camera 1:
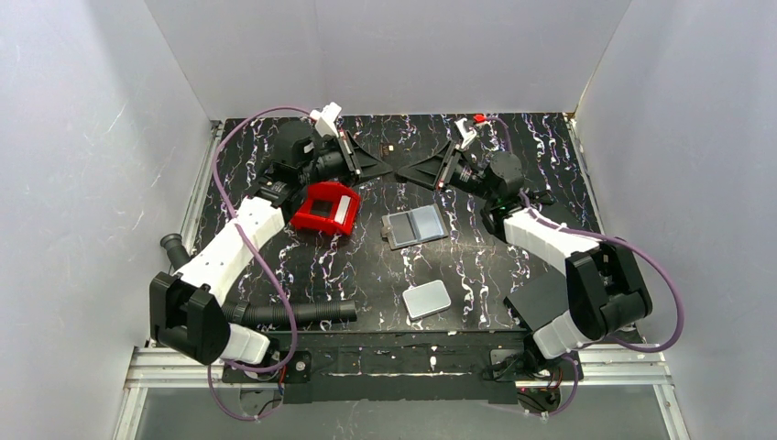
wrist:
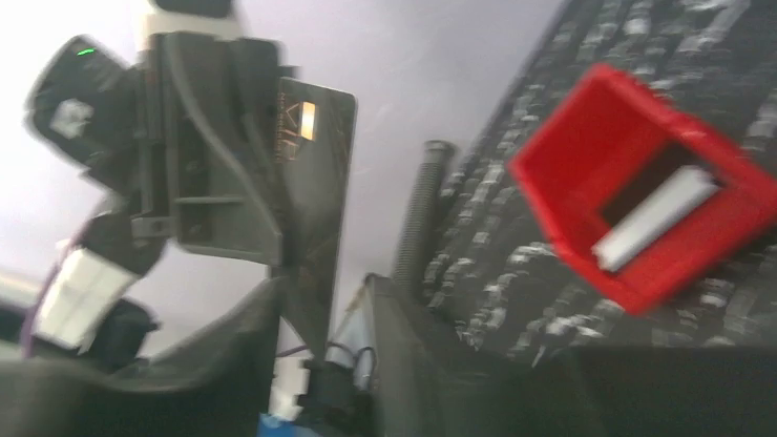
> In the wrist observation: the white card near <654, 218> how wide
2.7 cm.
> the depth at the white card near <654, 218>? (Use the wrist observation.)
30.7 cm.
